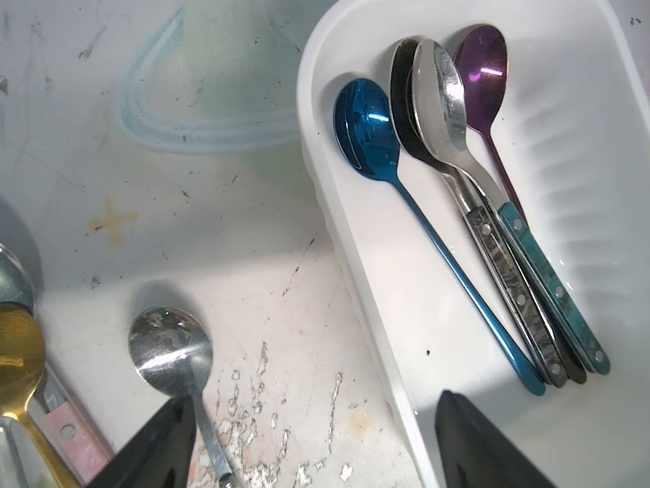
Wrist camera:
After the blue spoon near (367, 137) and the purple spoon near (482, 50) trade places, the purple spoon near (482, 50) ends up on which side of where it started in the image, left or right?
left
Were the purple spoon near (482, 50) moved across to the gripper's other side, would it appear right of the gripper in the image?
no
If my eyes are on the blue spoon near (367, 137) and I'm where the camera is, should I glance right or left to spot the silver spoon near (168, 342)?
left
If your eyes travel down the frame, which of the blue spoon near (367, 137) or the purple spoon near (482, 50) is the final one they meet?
the blue spoon
